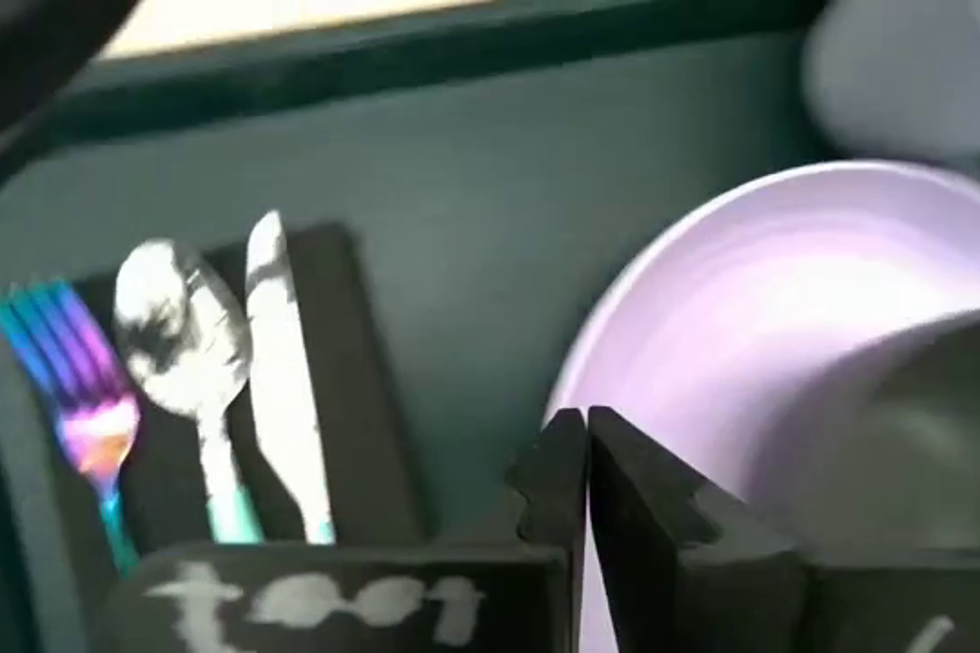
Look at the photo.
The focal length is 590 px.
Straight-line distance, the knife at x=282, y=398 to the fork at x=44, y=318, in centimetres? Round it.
9
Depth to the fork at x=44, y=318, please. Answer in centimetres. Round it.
21
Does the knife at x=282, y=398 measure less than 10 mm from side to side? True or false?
False
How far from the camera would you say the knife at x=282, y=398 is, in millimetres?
214
